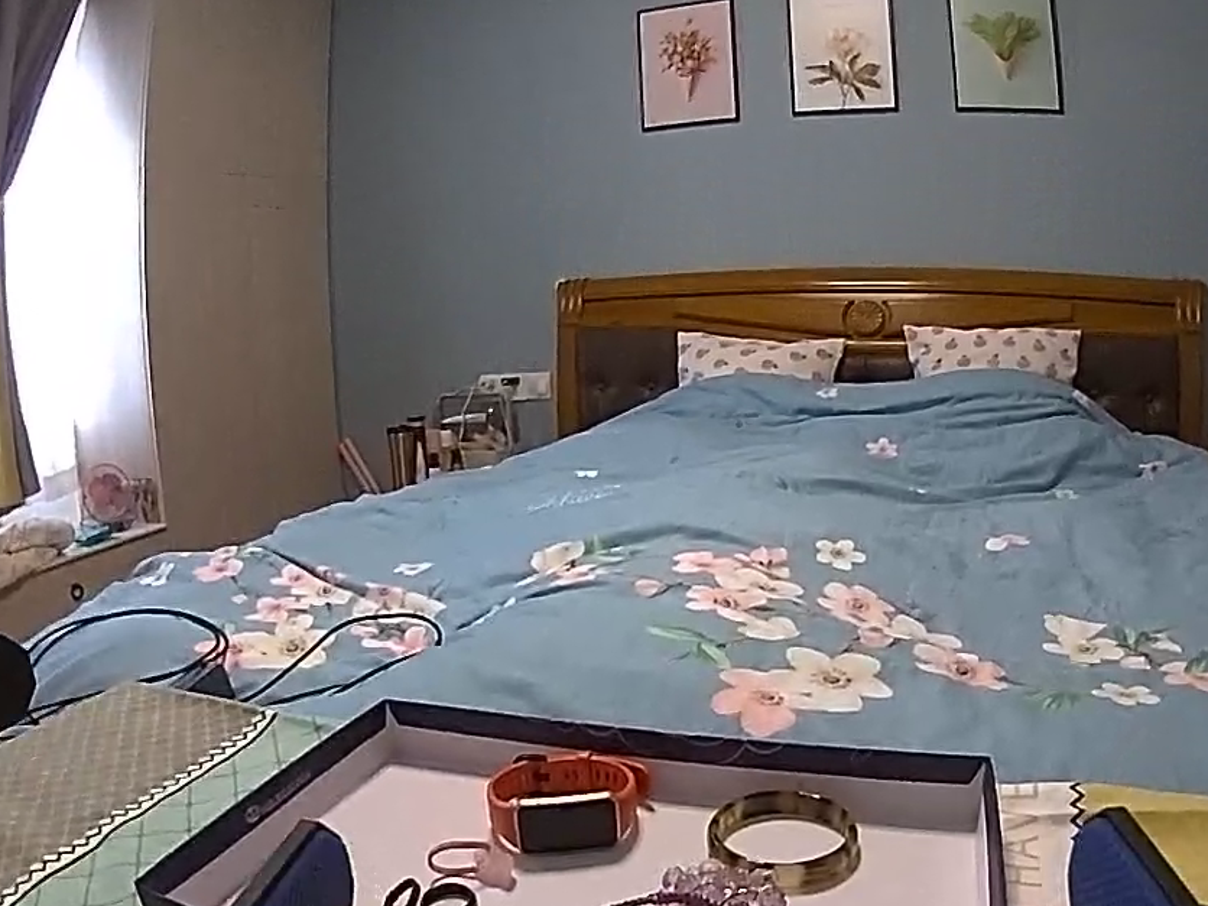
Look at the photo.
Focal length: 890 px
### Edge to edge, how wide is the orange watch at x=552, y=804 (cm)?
6 centimeters

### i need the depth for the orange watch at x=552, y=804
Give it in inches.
14 inches

